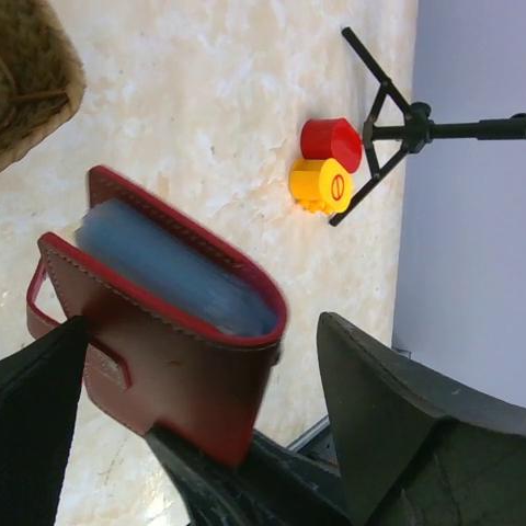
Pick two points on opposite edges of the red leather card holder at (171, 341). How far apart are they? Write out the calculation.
True size ≈ 7.6 cm
Opposite edges: (37, 243), (264, 393)
Apparent size = √((264 - 37)² + (393 - 243)²) = 272 px
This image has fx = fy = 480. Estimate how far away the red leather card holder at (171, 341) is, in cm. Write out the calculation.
Depth = focal length · true size / apparent size = 480 · 7.6 / 272 = 13.4 cm
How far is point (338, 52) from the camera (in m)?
0.456
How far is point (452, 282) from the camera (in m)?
0.661
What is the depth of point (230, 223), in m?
0.375
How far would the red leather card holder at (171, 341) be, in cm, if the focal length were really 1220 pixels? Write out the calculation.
Depth = focal length · true size / apparent size = 1220 · 7.6 / 272 = 34.1 cm
